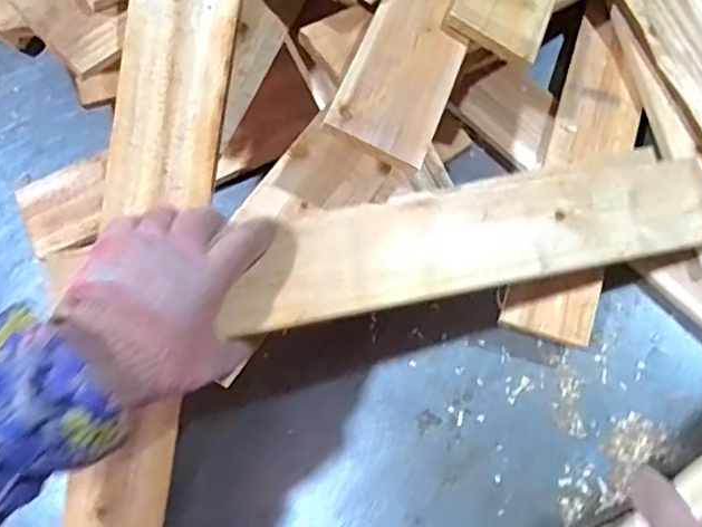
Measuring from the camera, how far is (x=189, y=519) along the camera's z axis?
1.872 ft

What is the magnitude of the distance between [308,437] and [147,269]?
252 mm

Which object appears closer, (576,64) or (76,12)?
(76,12)

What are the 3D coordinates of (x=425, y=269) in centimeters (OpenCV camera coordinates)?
(5.7, 0.5, 48.4)

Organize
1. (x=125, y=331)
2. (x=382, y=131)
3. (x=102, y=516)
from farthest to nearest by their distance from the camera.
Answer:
(x=102, y=516) > (x=382, y=131) > (x=125, y=331)

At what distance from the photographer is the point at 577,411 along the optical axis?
56.8 cm

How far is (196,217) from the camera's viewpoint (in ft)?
1.463

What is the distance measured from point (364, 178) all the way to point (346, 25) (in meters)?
0.126

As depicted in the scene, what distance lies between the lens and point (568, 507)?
1.799 ft

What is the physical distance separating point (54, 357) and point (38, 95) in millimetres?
454

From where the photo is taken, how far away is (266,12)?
0.545 meters

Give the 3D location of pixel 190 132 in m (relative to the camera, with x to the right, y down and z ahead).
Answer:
(-0.121, -0.099, 0.494)

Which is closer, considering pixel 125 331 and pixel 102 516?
pixel 125 331

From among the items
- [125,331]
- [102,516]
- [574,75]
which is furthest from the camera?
[574,75]

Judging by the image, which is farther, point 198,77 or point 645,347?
point 645,347

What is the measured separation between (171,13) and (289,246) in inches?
7.41

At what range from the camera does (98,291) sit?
40.2cm

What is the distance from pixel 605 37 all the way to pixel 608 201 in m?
0.209

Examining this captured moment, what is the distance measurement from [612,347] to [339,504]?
28.6 cm

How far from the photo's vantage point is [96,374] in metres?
0.377

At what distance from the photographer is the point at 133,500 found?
0.544 meters

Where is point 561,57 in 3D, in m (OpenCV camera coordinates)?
(0.217, -0.212, 0.648)

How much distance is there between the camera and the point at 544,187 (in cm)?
52.5
